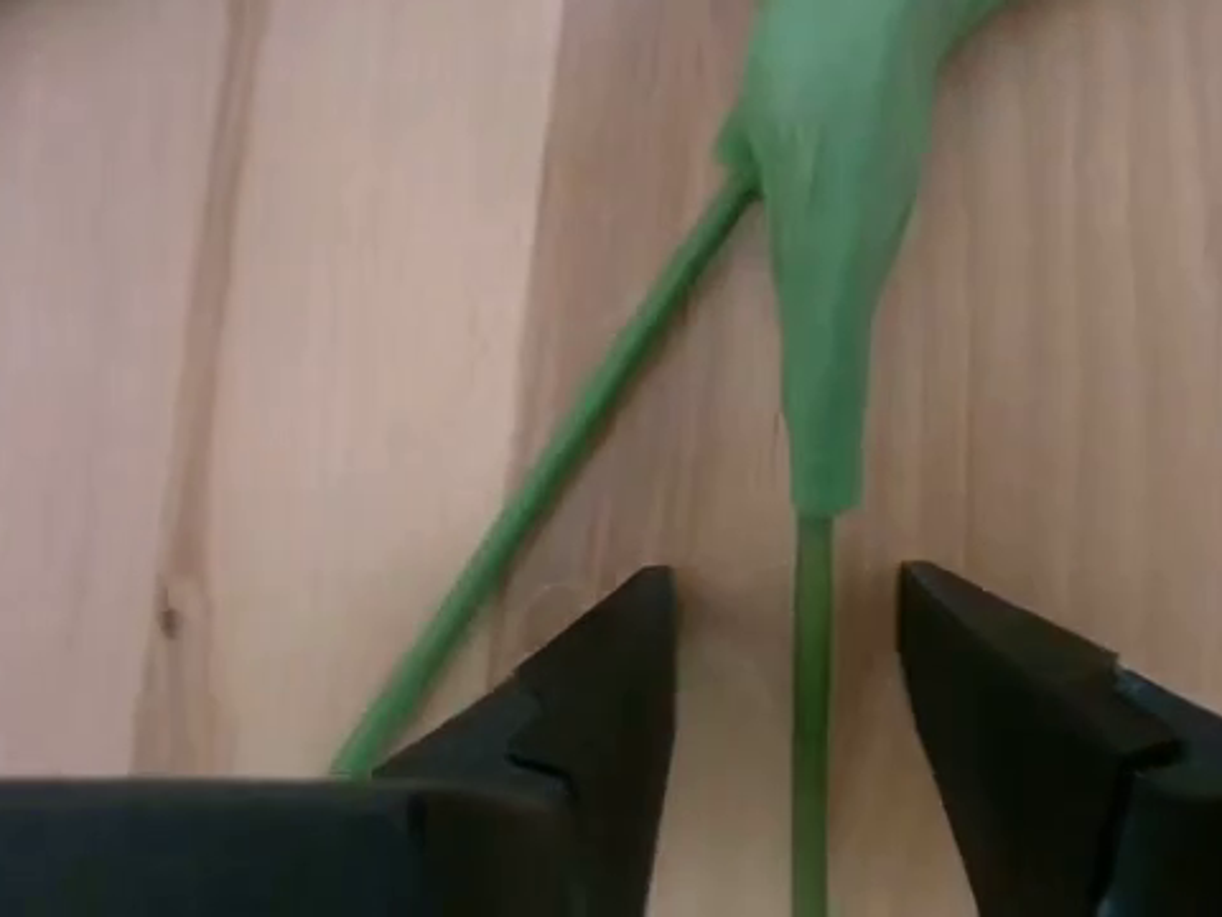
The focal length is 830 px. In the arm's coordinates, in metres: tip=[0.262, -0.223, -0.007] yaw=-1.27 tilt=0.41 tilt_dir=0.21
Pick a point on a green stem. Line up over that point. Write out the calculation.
Green stem: at (810, 689)
Going straight down, the gripper lands at: (774, 605)
Gap right in the picture ≈ 0.005 m
Gap up in the picture ≈ -0.012 m
Picture right, in the arm's axes = (cos(yaw), sin(yaw)) = (cos(-1.27), sin(-1.27)) = (0.296, -0.955)
Picture up, in the arm's axes = (-sin(yaw), cos(yaw)) = (0.955, 0.296)
Move = gap right × picture right + gap up × picture up = 0.005 × (0.296, -0.955) + (-0.012) × (0.955, 0.296) = (-0.010, -0.008) m
Target = tip + move = (0.262, -0.223) + (-0.010, -0.008) = (0.252, -0.231) m
Length of the move = √((-0.010)² + (-0.008)²) = 0.013 m
Lined up already (within 0.02 m)? 0.013 < 0.02, so yes
